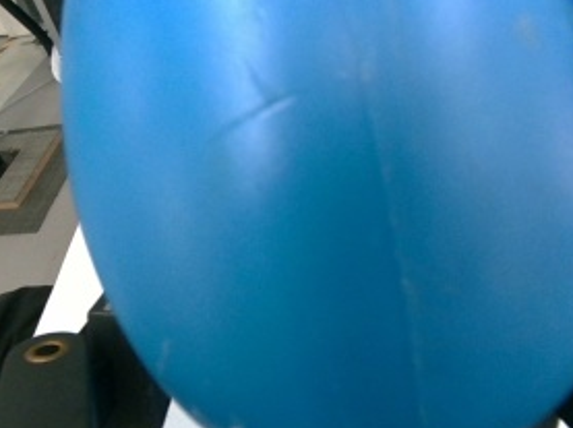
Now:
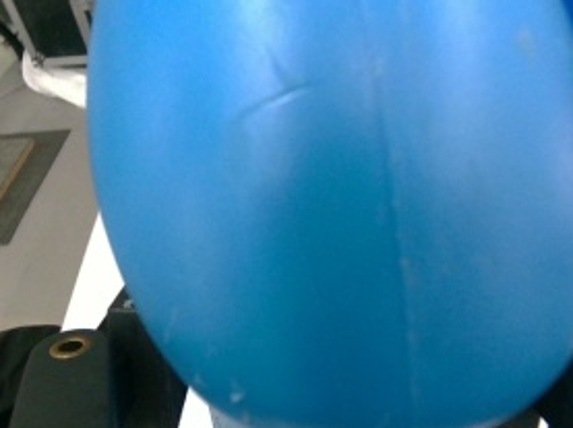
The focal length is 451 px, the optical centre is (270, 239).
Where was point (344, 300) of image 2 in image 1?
moved
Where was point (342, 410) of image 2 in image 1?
moved
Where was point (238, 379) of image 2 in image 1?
on the gripper
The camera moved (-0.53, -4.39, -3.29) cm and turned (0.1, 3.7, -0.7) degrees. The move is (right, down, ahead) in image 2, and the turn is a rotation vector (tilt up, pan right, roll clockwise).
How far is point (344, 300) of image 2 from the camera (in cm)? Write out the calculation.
Match in image 1: it moved, so can't triangulate
Estimated depth ≈ 5.0 cm
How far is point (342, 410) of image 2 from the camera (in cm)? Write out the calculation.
Match in image 1: it moved, so can't triangulate
Estimated depth ≈ 5.4 cm
